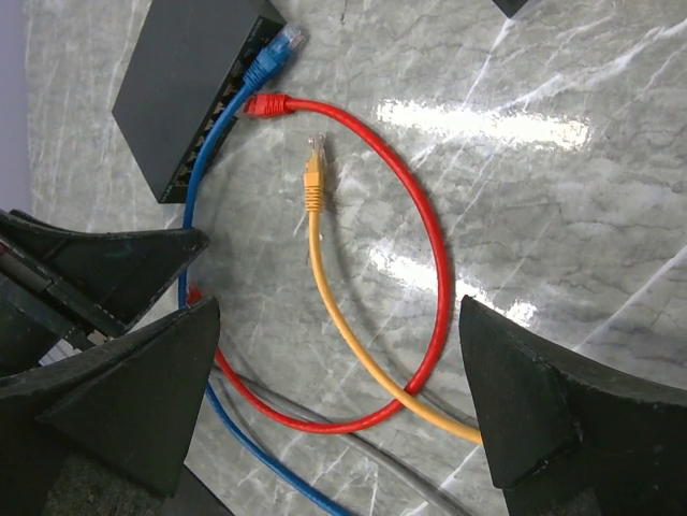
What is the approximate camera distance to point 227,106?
0.267m

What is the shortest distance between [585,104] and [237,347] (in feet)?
0.878

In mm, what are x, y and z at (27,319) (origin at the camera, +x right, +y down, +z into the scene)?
(-187, 37, 241)

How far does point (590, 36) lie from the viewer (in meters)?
0.160

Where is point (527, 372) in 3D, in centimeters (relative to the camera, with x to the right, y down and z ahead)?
(3.8, 2.5, 9.0)

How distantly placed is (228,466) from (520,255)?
29.4 centimetres

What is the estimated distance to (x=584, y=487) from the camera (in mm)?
70

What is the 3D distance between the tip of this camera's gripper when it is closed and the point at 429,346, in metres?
0.082

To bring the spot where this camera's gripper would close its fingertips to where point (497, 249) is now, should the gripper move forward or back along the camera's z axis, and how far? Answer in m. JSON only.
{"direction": "forward", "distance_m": 0.042}

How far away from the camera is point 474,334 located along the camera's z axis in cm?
12.8

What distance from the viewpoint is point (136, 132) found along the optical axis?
0.323 m

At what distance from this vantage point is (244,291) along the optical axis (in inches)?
12.02

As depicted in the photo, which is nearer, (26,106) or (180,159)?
(180,159)

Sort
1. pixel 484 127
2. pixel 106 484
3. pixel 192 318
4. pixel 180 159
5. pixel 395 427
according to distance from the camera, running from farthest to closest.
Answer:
1. pixel 180 159
2. pixel 395 427
3. pixel 484 127
4. pixel 192 318
5. pixel 106 484

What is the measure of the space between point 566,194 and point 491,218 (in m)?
0.033

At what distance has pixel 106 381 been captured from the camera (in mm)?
82

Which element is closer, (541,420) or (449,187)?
(541,420)

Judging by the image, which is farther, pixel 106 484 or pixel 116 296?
pixel 116 296

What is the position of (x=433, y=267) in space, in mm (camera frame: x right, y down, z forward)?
(41, 6, 211)

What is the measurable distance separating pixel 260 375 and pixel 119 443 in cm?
22.4

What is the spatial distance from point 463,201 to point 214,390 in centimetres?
25.9

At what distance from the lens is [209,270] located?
32.8cm

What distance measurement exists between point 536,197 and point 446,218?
4.2cm

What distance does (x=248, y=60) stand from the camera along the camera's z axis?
0.250 m

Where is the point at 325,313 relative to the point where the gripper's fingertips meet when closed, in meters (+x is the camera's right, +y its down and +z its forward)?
(-0.010, 0.017, 0.110)

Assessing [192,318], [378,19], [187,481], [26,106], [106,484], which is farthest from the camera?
[26,106]

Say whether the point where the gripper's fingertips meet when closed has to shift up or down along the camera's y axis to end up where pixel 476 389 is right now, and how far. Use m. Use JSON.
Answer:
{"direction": "down", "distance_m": 0.022}
